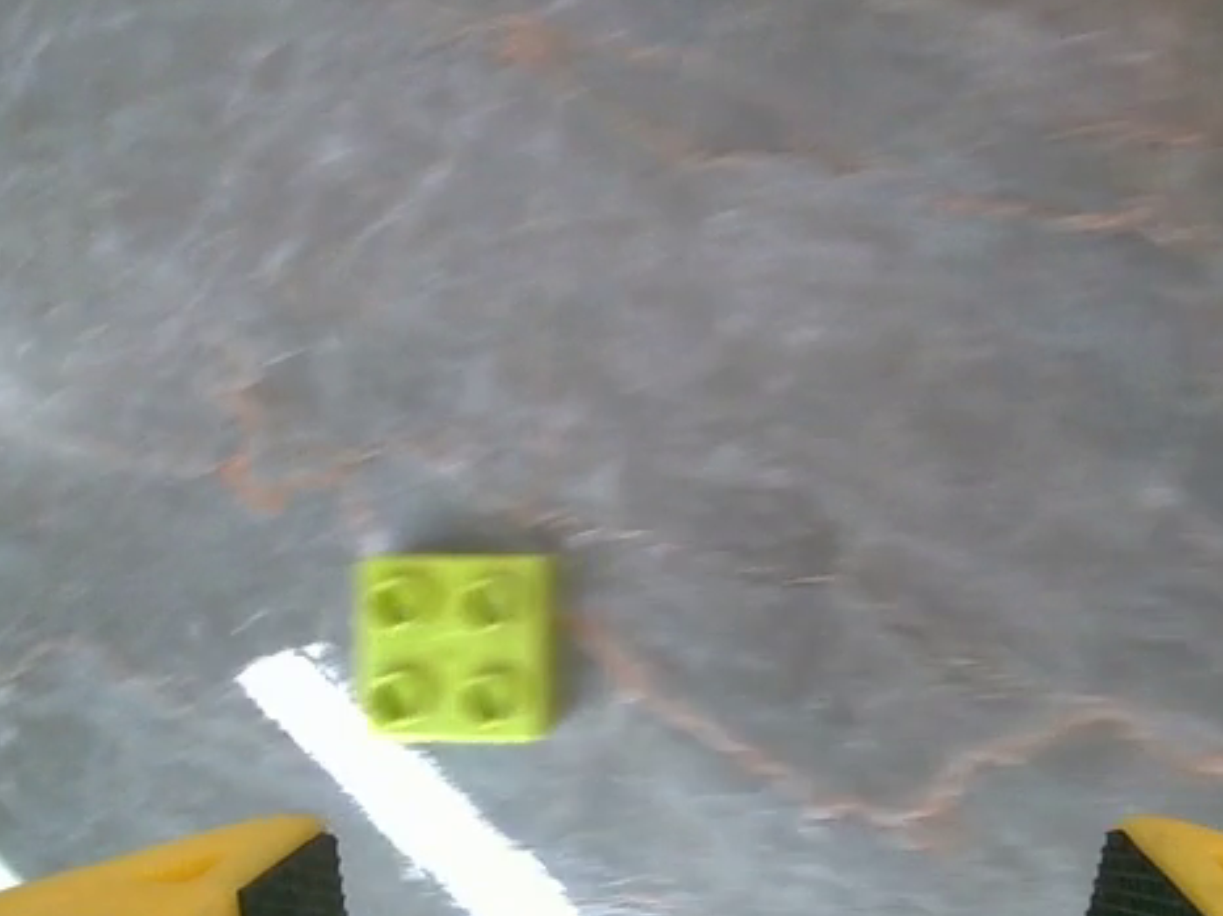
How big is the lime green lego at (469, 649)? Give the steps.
Real size: about 3.4 cm
Endpoints: (355, 649), (552, 649)
Size in pixels = 552 - 355 = 197 px
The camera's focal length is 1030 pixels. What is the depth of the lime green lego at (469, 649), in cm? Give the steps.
Distance from the camera = focal length * real size / size in pixels = 1030 * 3.4 / 197 = 17.8 cm
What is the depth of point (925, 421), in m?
0.193
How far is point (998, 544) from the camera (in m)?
0.191
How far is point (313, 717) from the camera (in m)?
0.195
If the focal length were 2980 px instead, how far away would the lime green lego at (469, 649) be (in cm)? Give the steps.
Distance from the camera = focal length * real size / size in pixels = 2980 * 3.4 / 197 = 51.4 cm
